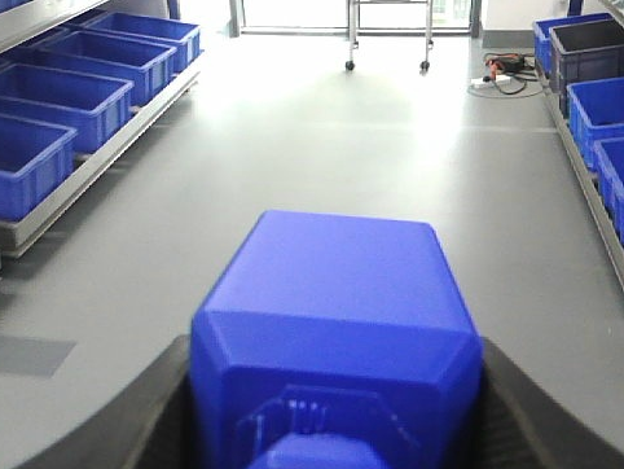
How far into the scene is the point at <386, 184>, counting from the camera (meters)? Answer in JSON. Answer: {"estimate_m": 2.47}
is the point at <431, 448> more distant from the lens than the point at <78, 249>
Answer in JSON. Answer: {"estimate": false}
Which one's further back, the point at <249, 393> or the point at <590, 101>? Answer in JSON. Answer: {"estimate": "point at <590, 101>"}
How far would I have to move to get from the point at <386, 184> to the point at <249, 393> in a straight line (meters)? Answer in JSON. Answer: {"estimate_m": 2.41}
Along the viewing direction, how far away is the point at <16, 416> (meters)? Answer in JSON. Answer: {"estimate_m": 1.53}
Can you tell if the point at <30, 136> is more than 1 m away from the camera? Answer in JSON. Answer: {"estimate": true}
